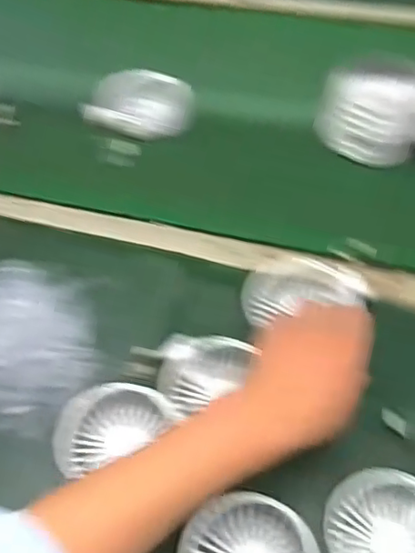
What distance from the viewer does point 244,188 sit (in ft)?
2.761

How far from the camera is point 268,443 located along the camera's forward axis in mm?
380

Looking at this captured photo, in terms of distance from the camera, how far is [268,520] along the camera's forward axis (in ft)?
1.449

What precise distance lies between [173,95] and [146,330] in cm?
32.5

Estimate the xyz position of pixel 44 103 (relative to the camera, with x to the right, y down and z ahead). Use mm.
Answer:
(-305, -323, 1122)

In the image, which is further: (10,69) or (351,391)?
(10,69)

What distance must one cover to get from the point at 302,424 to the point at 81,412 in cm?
18.7

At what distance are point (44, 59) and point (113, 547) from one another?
99.2 cm

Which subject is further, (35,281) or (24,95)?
(24,95)

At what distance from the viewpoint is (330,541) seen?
41.6cm

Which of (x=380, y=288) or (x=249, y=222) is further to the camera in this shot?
(x=249, y=222)

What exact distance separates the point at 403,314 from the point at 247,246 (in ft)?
0.544

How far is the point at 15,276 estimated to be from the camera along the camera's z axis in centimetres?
57.8

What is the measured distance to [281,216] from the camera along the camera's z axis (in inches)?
33.09

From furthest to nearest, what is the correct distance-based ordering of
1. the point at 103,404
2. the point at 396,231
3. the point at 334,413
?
1. the point at 396,231
2. the point at 103,404
3. the point at 334,413

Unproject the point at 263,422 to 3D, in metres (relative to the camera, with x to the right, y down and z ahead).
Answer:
(0.036, 0.095, 0.380)

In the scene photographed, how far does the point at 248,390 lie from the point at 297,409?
0.034 meters

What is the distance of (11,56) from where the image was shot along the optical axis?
113.3cm

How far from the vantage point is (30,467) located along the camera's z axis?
1.745 feet

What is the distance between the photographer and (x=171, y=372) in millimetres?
504

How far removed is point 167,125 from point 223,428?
47.1 cm

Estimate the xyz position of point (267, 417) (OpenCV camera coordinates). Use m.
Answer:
(0.039, 0.092, 0.380)

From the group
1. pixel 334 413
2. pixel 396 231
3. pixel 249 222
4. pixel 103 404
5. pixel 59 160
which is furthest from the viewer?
pixel 59 160
